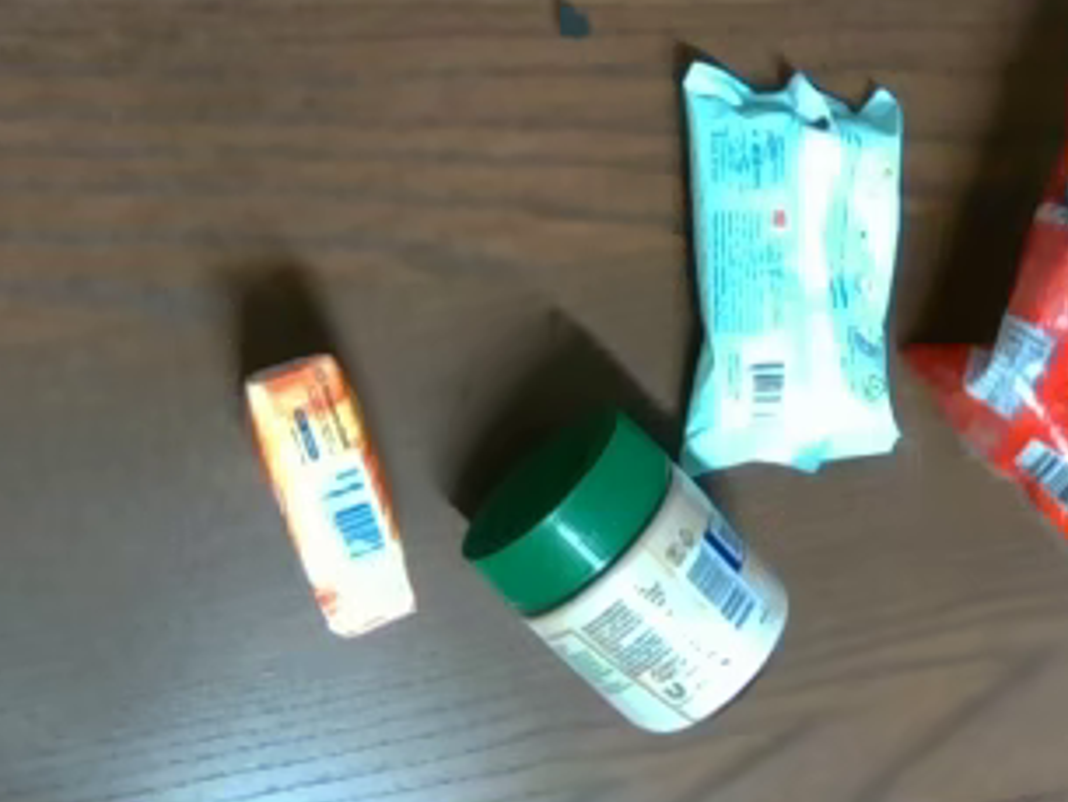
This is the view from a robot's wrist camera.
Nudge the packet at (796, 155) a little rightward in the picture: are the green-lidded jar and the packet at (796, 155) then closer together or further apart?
further apart

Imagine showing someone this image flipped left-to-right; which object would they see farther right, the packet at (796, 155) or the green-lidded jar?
the green-lidded jar

